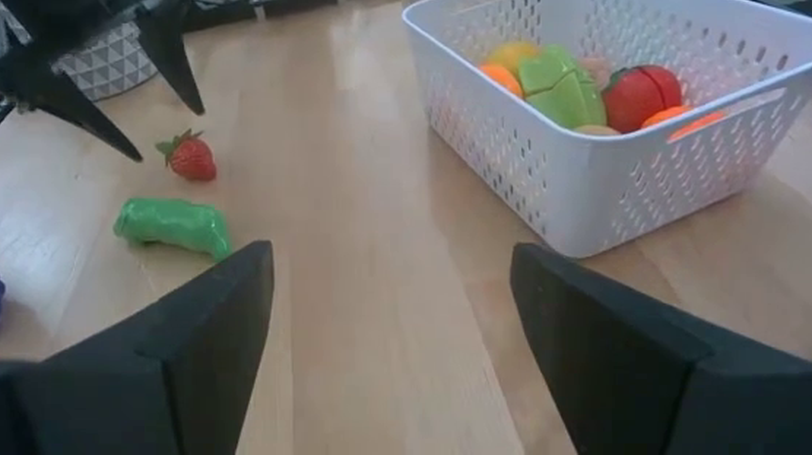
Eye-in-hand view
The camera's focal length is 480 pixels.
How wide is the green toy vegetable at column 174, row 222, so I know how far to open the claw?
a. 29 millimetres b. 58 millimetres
a. 29 millimetres
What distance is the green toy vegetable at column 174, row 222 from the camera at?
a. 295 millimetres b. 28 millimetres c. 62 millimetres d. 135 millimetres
a. 295 millimetres
